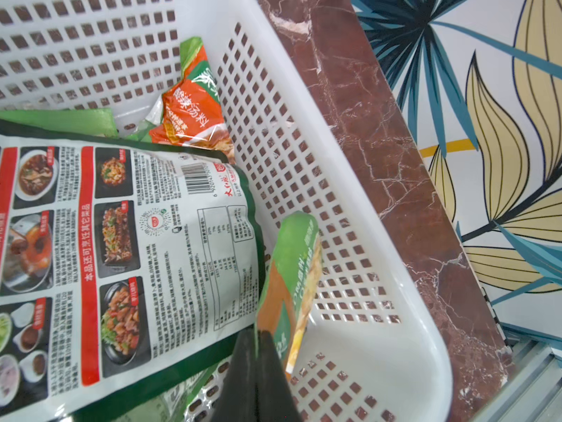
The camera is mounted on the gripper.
Depth comparison between pixel x=435, y=295 and pixel x=245, y=180: which is farther?
=> pixel x=435, y=295
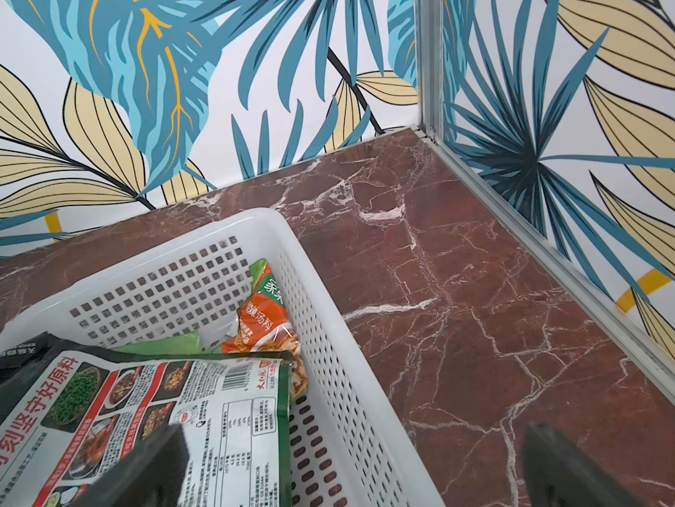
Depth comparison between pixel x=94, y=365 and pixel x=111, y=179: which is farther?
=> pixel x=111, y=179
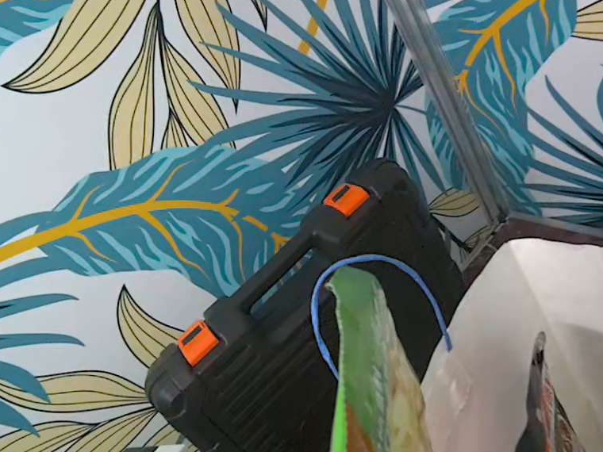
Depth comparison between pixel x=88, y=66 and pixel x=469, y=9: which is farther?
=> pixel x=469, y=9
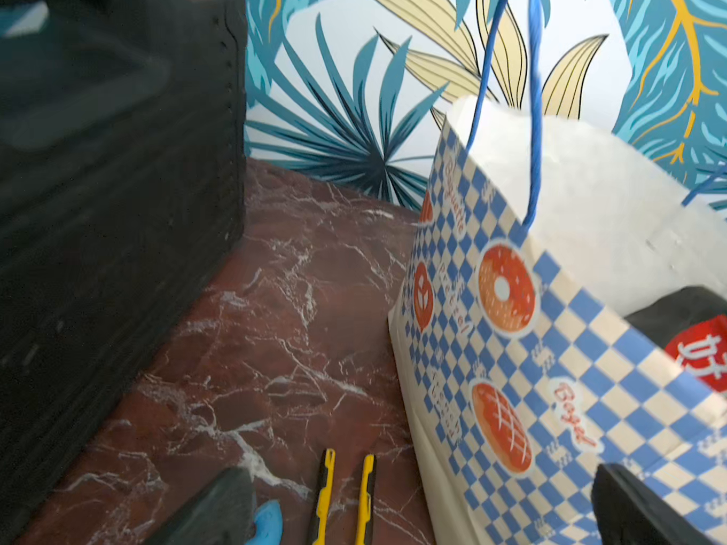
Depth comparison between pixel x=335, y=347 and pixel x=337, y=46: which is farther?
=> pixel x=337, y=46
